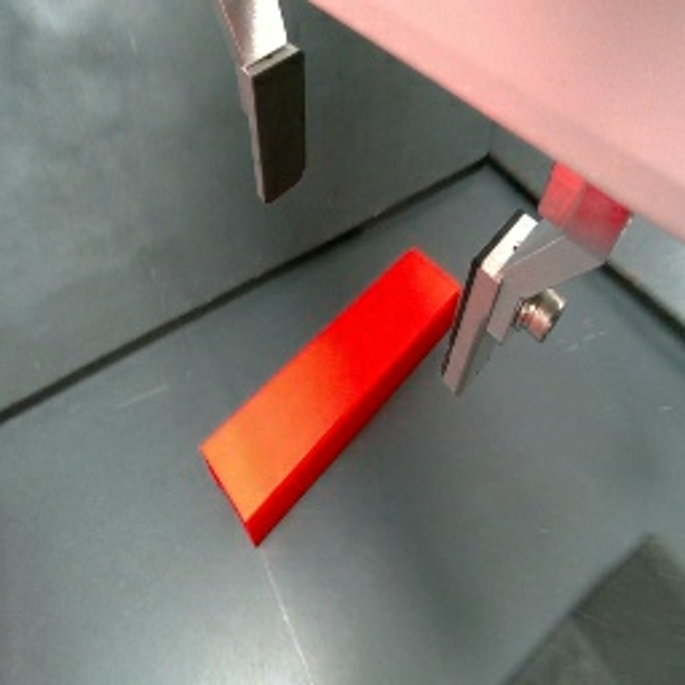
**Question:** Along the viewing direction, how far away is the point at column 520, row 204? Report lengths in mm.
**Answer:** About 310 mm

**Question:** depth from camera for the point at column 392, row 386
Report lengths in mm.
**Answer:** About 227 mm

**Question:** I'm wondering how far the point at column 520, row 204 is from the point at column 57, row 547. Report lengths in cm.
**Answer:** About 32.9 cm

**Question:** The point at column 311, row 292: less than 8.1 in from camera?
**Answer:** No

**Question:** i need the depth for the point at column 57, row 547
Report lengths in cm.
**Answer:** About 19.7 cm

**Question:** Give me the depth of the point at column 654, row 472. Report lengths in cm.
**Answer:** About 20.7 cm

